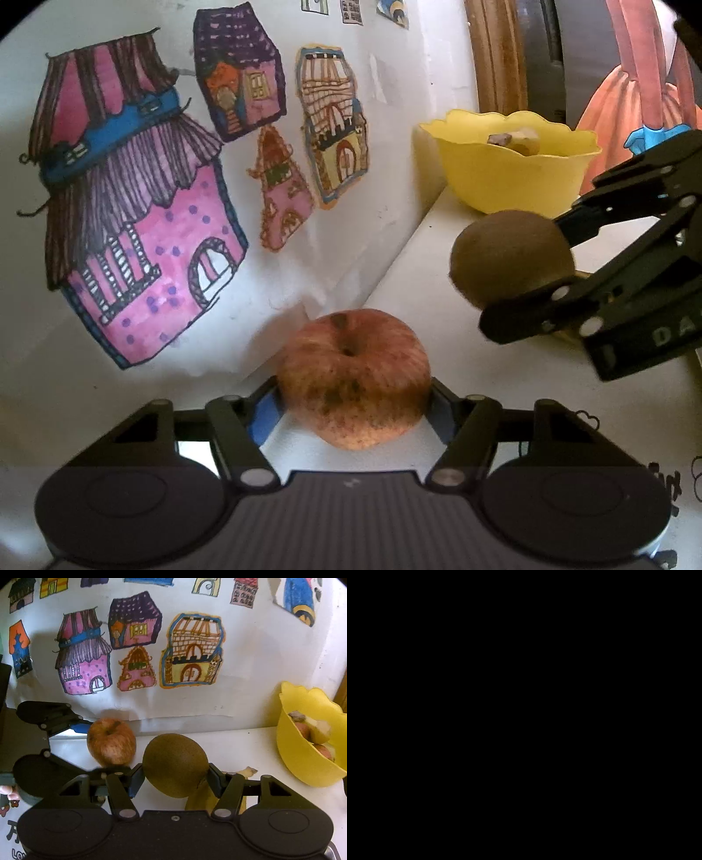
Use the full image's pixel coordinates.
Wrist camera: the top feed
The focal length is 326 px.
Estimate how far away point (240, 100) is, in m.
0.11
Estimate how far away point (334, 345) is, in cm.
13.0
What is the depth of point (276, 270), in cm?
14.8
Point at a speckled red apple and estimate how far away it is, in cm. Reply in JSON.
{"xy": [353, 378], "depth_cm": 11.5}
